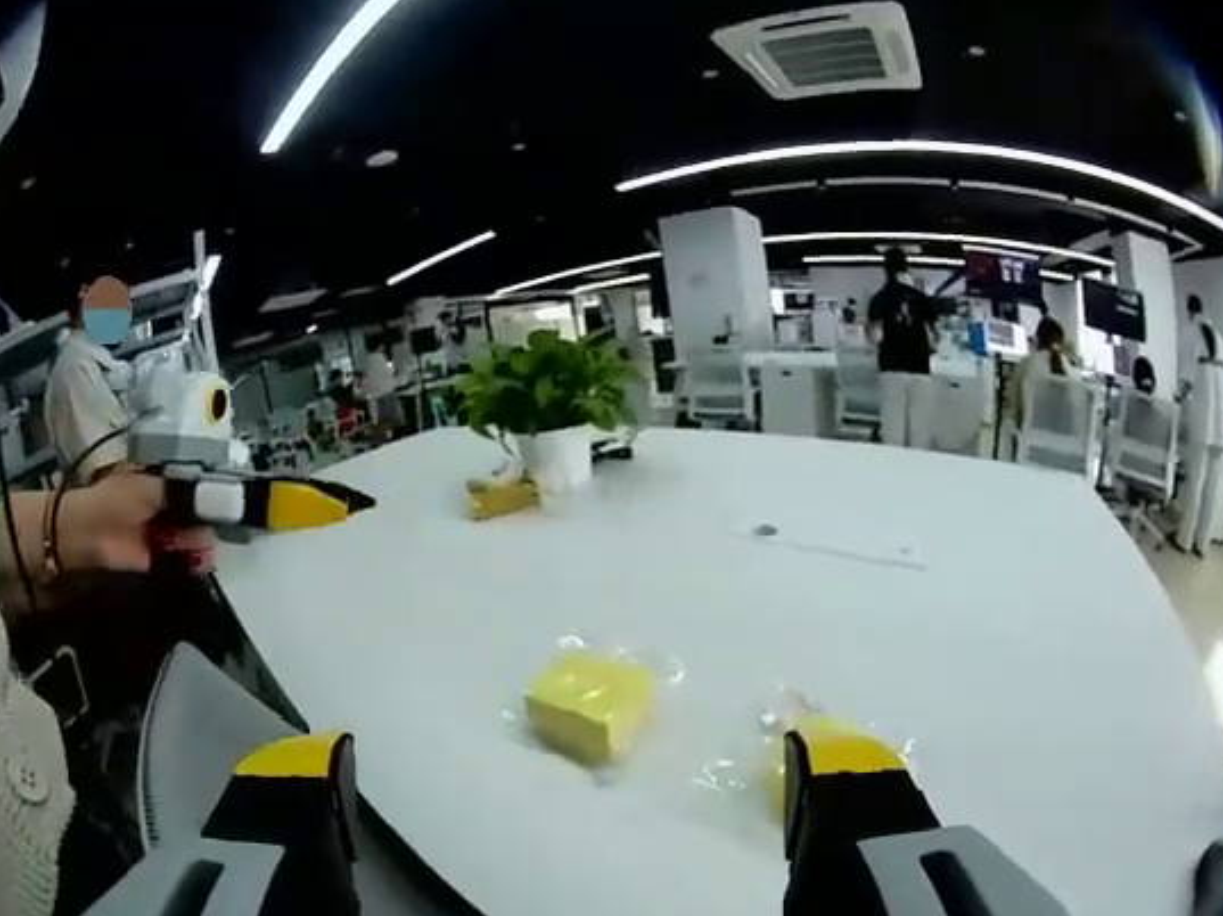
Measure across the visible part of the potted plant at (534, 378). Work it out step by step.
True span ≈ 25.0 cm
Endpoints: (496, 346), (592, 426)
Span in pixels = sqrt((592 - 496)^2 + (426 - 346)^2) = 125 px
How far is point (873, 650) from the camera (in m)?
0.39
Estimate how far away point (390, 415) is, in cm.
575.8
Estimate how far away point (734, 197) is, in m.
4.50
